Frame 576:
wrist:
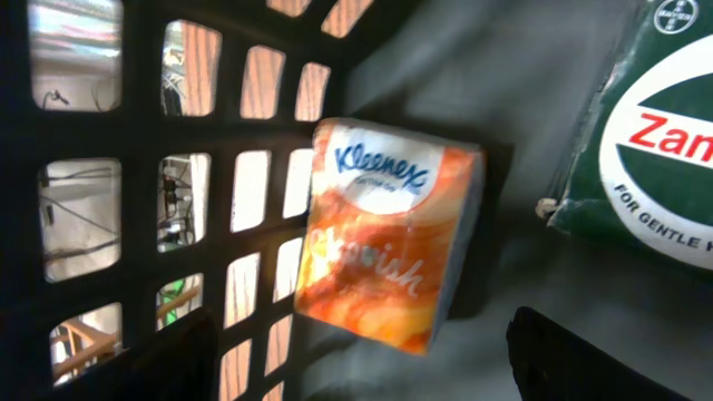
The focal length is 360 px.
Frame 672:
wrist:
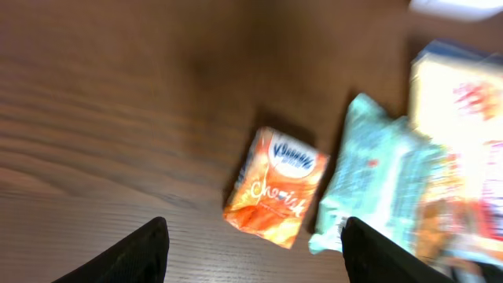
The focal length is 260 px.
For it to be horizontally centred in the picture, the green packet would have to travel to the left.
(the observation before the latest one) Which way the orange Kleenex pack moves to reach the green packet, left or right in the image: right.
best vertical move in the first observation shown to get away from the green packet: down
